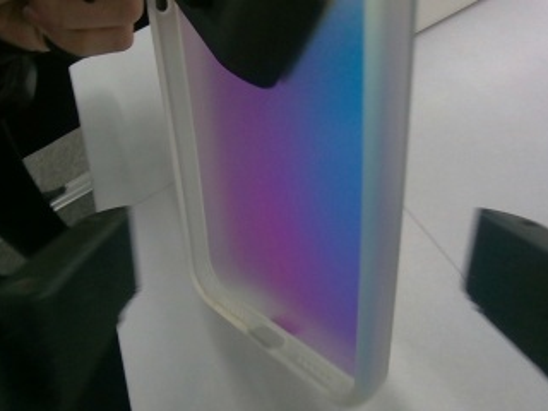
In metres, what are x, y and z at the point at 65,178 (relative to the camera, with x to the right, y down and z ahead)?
(-0.819, -0.105, 1.440)

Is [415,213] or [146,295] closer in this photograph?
[415,213]

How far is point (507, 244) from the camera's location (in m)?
0.075

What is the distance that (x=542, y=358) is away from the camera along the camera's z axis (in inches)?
2.72

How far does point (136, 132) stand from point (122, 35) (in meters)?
0.188

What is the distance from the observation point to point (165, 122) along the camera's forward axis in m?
0.336

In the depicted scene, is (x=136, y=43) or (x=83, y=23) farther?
(x=136, y=43)

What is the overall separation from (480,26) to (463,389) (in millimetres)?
267

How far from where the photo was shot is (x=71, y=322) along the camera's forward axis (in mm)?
65

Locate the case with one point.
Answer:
(288, 196)

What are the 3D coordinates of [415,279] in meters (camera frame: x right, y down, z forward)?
(0.079, 0.041, 0.209)

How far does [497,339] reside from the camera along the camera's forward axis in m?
0.184

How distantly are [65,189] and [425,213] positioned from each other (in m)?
1.483

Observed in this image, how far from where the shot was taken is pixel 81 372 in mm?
68

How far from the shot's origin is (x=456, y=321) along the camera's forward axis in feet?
0.632

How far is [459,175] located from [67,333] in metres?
0.232

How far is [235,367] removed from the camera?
0.210m

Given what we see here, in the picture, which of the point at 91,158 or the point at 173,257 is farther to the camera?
the point at 91,158
